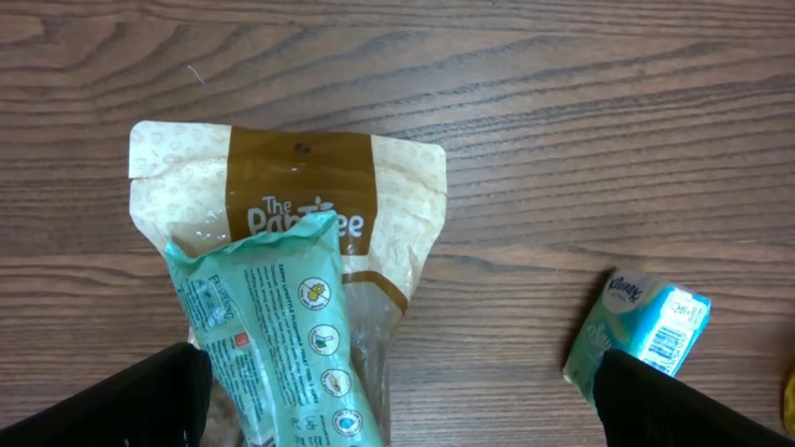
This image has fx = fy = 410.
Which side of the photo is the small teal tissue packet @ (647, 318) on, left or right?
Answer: right
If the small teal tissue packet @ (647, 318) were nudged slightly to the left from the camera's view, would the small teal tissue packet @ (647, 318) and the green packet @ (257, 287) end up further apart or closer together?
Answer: closer together
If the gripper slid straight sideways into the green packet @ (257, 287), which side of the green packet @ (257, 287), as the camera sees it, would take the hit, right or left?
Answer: right
